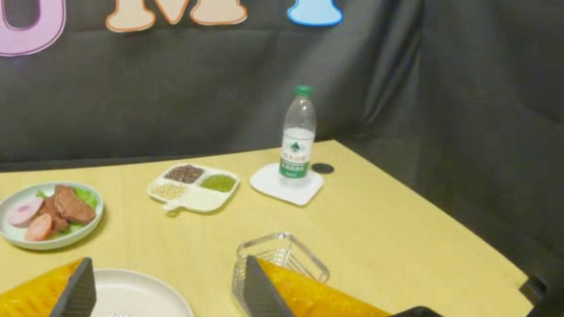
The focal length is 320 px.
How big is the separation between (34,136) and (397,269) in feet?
2.841

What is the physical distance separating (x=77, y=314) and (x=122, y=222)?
0.458 m

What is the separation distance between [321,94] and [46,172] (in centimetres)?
79.7

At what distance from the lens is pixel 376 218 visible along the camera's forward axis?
0.592 metres

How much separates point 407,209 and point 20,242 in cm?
70.5

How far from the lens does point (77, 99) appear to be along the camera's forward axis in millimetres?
655

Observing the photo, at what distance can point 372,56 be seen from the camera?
0.961 m

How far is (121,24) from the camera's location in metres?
0.629

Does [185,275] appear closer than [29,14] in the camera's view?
Yes

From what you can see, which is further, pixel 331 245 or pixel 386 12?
pixel 386 12

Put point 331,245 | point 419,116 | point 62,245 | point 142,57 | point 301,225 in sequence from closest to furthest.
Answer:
1. point 62,245
2. point 331,245
3. point 301,225
4. point 142,57
5. point 419,116

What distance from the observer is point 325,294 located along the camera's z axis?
11.8 cm

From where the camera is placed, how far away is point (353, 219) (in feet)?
1.929

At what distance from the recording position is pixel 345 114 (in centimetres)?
99.5

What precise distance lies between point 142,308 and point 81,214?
24.4 cm

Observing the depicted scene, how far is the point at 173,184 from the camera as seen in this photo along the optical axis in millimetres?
627

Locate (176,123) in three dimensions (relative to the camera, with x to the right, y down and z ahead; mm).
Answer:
(-273, -106, 801)

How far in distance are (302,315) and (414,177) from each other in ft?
3.789

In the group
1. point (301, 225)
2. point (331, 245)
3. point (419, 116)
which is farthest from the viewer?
point (419, 116)

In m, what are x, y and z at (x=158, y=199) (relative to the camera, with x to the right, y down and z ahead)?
(-0.233, 0.095, 0.584)

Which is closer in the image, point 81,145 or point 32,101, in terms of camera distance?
point 32,101

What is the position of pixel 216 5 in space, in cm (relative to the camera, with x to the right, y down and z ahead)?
(-14.0, -44.1, 71.5)

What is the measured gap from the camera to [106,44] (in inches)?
25.02
